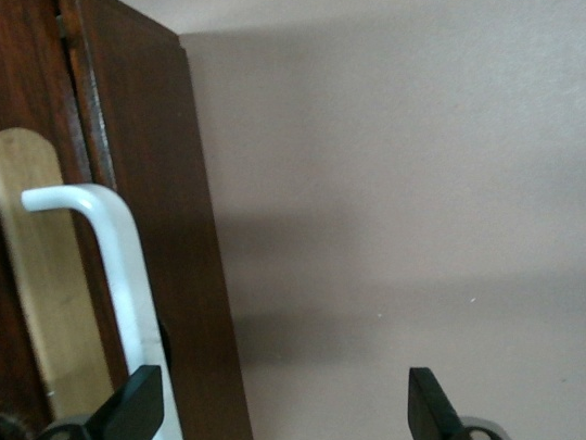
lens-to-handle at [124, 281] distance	14.1 cm
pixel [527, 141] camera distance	24.9 cm
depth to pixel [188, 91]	28.3 cm
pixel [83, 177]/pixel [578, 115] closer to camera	pixel [83, 177]
